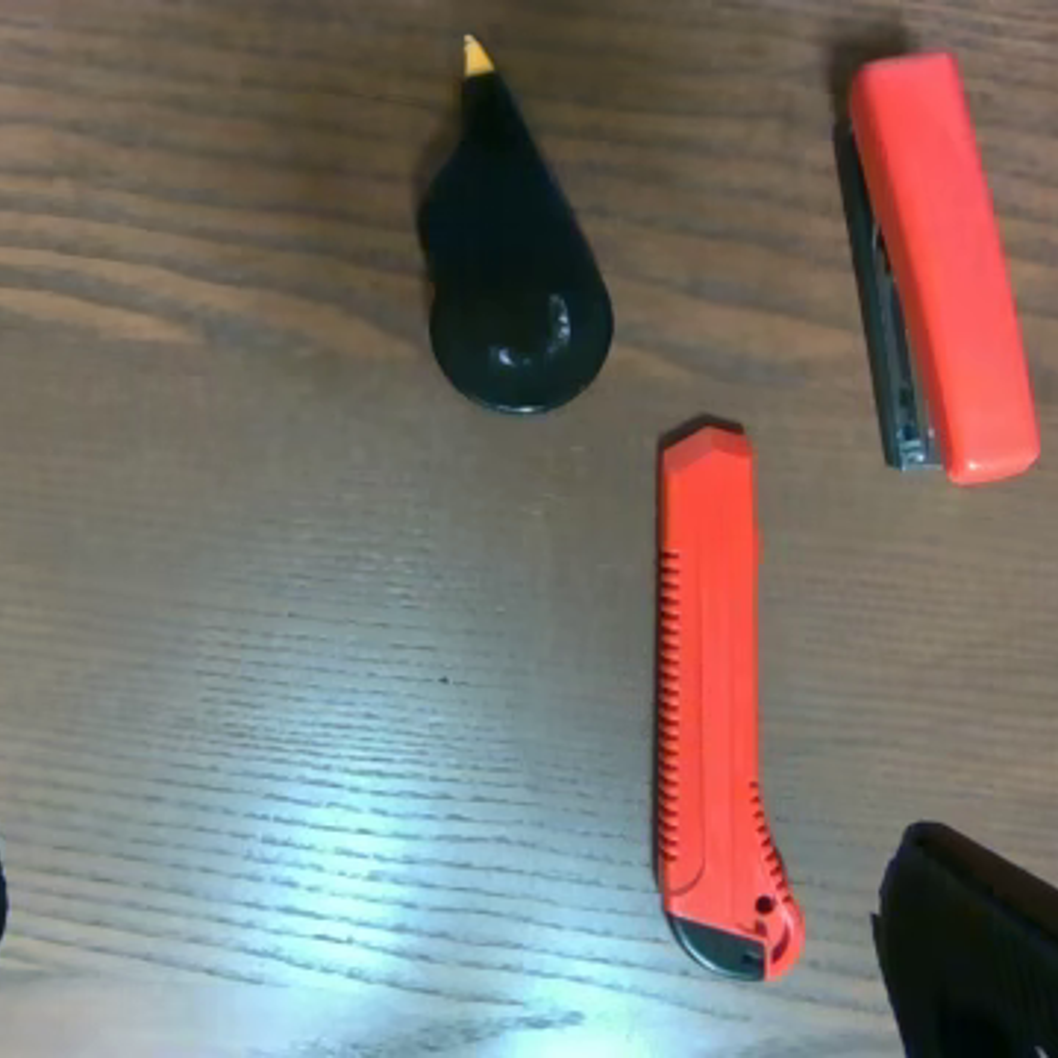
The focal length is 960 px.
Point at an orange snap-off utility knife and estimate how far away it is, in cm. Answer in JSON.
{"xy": [733, 912], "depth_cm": 25.4}
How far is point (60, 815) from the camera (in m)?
0.271
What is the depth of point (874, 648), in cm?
26.4
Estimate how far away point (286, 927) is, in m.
0.272
